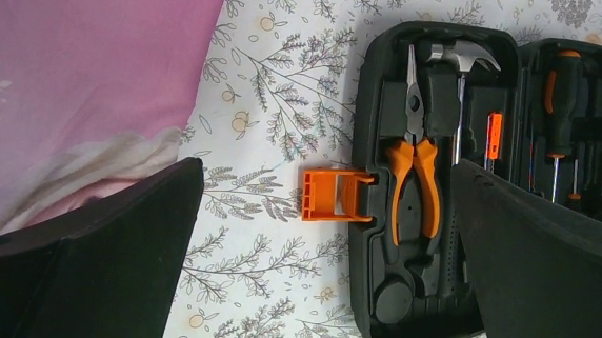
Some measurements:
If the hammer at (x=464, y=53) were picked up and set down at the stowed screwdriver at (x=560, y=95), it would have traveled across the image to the right.
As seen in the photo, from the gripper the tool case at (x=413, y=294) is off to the right.
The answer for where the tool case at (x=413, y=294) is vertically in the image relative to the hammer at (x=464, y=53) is down.
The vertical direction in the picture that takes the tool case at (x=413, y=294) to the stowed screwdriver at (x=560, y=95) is up.
